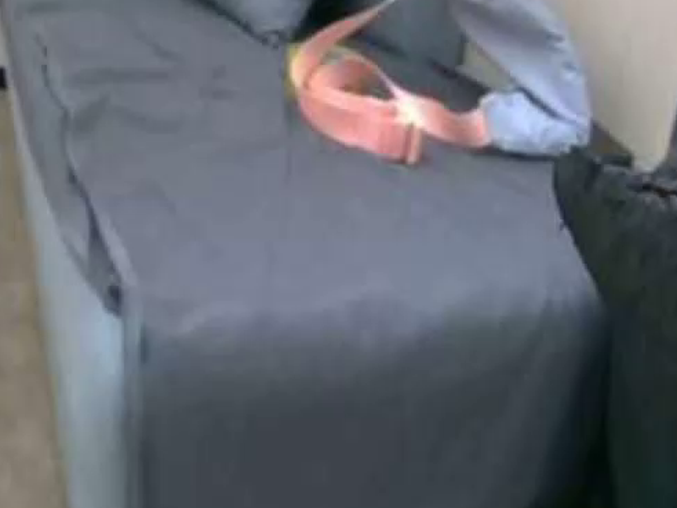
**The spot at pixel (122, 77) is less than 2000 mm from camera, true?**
Yes

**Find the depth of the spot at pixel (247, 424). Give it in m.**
0.53 m

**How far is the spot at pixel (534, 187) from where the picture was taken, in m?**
0.85 m

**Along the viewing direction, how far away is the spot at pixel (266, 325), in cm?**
53 cm

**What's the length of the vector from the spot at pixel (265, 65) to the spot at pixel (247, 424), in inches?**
25 in

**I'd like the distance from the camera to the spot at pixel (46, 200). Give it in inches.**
27 in

